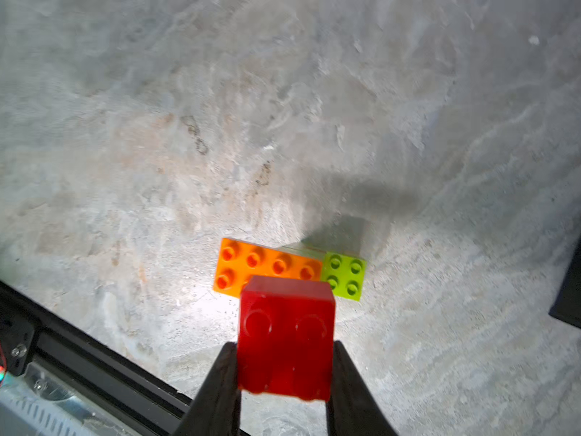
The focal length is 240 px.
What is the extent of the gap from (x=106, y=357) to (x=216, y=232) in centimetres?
20.9

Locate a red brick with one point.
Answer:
[285,339]

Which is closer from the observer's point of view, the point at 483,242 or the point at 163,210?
the point at 483,242

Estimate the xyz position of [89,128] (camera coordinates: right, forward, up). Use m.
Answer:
(-0.265, 0.308, 0.109)

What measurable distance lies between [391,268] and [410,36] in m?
0.226

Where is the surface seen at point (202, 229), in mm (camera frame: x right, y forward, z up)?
(-104, 285, -12)

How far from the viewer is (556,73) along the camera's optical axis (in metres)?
0.243

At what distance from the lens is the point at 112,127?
0.994 feet

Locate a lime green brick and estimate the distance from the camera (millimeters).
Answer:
(345, 275), 196 millimeters

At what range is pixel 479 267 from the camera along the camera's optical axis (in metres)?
0.246

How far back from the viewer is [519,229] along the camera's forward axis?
0.242m

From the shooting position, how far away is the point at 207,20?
290 mm

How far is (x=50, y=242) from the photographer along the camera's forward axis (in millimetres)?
316

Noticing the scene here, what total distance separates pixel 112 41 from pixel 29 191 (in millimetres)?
227

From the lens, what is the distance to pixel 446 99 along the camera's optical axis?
255 mm

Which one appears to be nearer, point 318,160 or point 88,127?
point 318,160

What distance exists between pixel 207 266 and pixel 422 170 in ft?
0.829

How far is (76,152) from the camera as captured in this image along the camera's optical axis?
31.1 cm

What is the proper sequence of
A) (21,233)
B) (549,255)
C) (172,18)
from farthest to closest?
(21,233), (172,18), (549,255)
